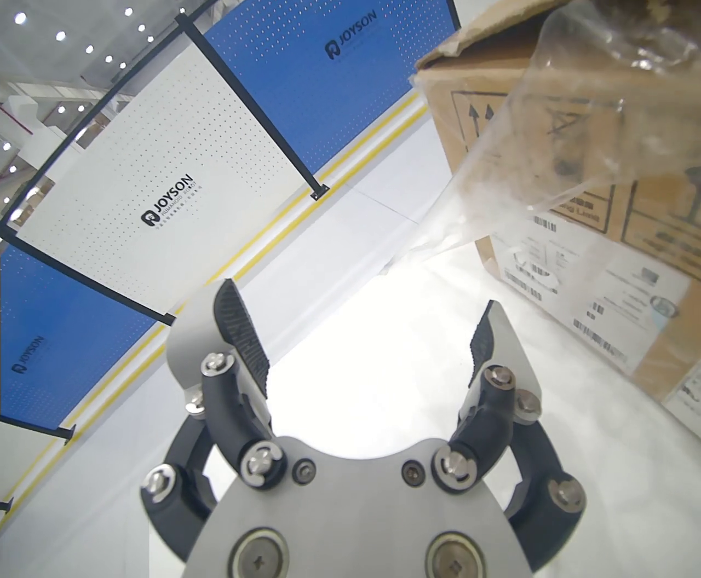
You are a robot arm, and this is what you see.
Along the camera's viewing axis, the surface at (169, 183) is 1.49m out.
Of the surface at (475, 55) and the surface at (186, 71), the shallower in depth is the surface at (475, 55).
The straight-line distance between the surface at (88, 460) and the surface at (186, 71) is 2.43m.
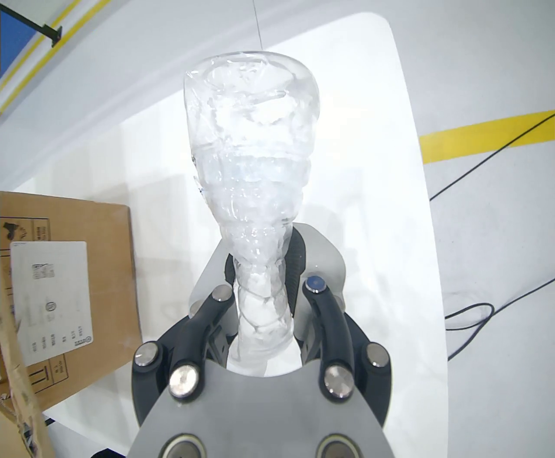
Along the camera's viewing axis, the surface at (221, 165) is 0.08m out.
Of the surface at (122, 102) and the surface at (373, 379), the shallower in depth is the surface at (373, 379).
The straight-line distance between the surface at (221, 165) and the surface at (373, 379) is 0.09m.
